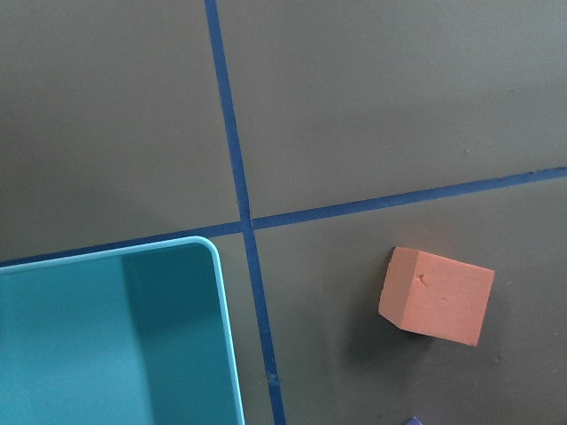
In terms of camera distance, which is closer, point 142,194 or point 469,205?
point 142,194

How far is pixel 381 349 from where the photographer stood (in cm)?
36.9

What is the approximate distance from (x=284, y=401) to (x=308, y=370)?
0.034 meters

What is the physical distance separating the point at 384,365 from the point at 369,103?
23.5 cm

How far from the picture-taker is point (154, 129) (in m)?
0.350

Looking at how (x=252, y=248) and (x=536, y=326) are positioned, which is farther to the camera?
(x=536, y=326)

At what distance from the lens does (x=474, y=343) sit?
31.4 cm

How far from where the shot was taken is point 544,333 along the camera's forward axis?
0.383 meters

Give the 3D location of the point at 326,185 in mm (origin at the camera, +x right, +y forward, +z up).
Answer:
(38, 364, 26)

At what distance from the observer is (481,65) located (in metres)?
0.377

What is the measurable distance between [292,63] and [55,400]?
1.147 ft

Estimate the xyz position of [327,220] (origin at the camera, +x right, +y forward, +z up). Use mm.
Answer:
(38, 364, -5)

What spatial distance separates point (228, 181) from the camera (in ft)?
1.168

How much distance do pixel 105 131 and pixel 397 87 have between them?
25.6 cm

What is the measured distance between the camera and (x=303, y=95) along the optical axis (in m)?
0.362

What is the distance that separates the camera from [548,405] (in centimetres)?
38.4

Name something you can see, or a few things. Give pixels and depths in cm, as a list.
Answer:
- orange cube (438, 294): 31.2 cm
- tape crossing (247, 223): 35.8 cm
